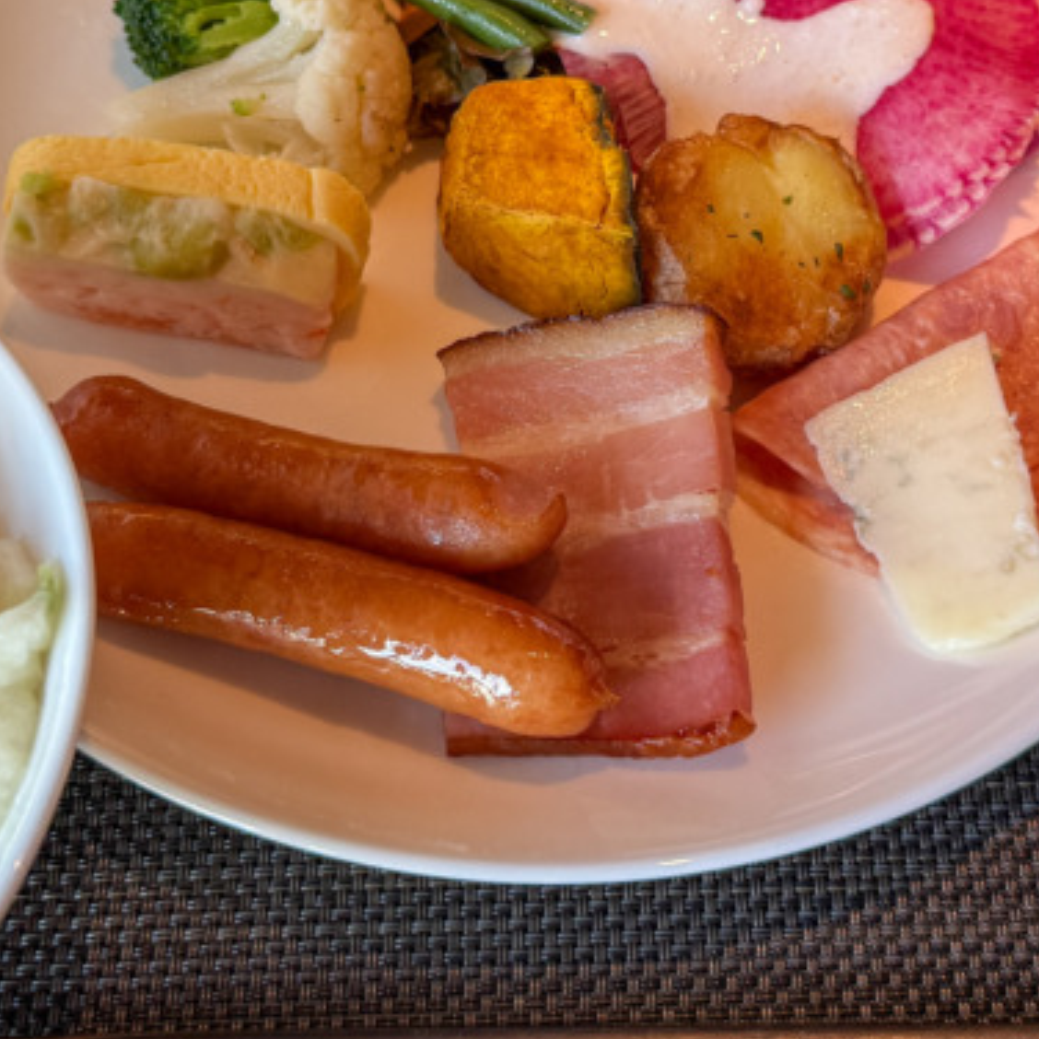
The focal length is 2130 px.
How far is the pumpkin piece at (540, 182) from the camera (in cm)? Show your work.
Edge pixels: (540, 76), (540, 318)
True size ≈ 4.1 cm
Size in pixels = 318 - 76 = 242 px
Distance = focal length * true size / size in pixels = 2130 * 4.1 / 242 = 36.1 cm
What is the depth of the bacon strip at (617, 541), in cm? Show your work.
Edge pixels: (609, 314), (609, 756)
True size ≈ 6.9 cm
Size in pixels = 756 - 314 = 442 px
Distance = focal length * true size / size in pixels = 2130 * 6.9 / 442 = 33.3 cm
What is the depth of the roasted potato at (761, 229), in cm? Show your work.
Edge pixels: (754, 114), (756, 376)
True size ≈ 4.4 cm
Size in pixels = sqrt((756 - 754)^2 + (376 - 114)^2) = 262 px
Distance = focal length * true size / size in pixels = 2130 * 4.4 / 262 = 35.8 cm
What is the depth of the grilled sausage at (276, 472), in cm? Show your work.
Edge pixels: (54, 417), (559, 533)
True size ≈ 8.0 cm
Size in pixels = sqrt((559 - 54)^2 + (533 - 417)^2) = 518 px
Distance = focal length * true size / size in pixels = 2130 * 8.0 / 518 = 32.9 cm
